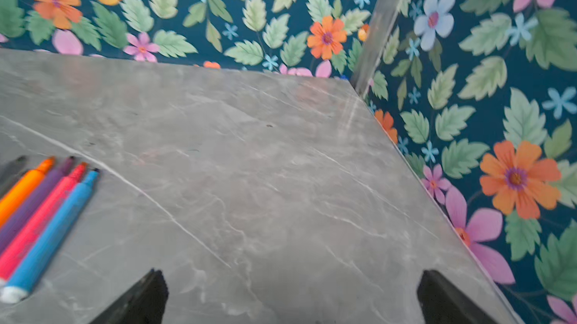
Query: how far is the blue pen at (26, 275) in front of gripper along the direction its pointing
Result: 7.0 cm.
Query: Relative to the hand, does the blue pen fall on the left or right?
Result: Left.
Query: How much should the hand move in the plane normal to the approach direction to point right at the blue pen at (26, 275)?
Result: 19.8 cm left, then 8.8 cm down.
